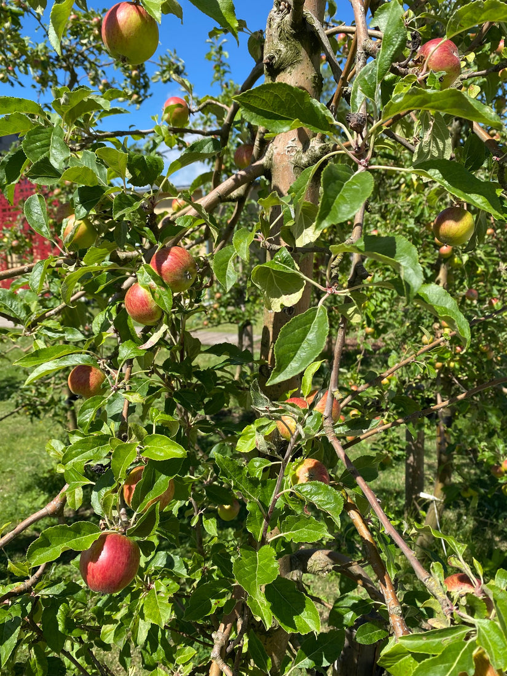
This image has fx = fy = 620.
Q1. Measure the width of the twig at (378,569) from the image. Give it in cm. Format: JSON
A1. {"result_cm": 1.5}

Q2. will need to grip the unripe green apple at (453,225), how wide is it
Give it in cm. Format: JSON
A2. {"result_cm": 5.6}

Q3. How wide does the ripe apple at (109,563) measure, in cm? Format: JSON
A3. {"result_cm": 6.6}

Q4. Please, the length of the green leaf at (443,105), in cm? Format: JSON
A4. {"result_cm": 9.4}

